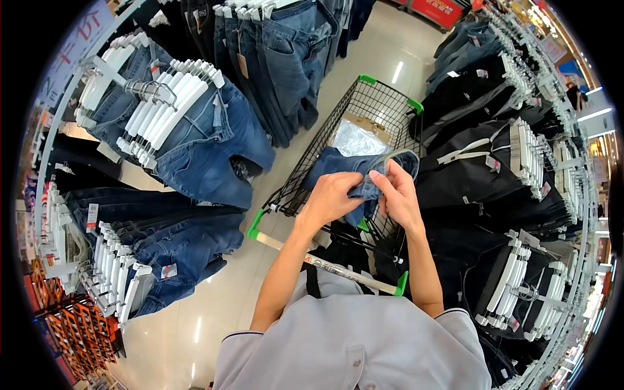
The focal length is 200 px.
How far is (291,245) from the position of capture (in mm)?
376

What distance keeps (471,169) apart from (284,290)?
0.867 m

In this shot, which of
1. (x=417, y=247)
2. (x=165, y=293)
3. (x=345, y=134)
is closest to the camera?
(x=417, y=247)

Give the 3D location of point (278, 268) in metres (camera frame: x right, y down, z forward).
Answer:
(-0.084, 0.119, 0.373)

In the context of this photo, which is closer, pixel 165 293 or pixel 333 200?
pixel 333 200

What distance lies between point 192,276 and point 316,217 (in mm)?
646

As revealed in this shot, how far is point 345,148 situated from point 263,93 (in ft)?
1.754

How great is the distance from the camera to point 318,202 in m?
0.363

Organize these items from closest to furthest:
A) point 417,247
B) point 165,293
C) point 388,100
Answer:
point 417,247 → point 165,293 → point 388,100

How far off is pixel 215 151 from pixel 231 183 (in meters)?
0.269

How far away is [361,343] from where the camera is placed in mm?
242

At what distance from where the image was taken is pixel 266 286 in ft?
1.232

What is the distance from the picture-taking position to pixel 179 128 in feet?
1.332

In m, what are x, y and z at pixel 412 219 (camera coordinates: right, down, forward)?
(0.155, 0.020, 0.316)

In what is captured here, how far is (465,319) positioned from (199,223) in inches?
34.93

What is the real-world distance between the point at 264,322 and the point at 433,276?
0.364 metres

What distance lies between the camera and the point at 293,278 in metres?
0.390

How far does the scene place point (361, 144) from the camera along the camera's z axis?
105.0 centimetres

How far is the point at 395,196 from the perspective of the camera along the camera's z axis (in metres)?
0.310

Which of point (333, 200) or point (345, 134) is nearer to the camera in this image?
point (333, 200)

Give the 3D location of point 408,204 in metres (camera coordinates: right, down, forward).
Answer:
(0.145, -0.005, 0.310)

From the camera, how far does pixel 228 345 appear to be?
9.99 inches
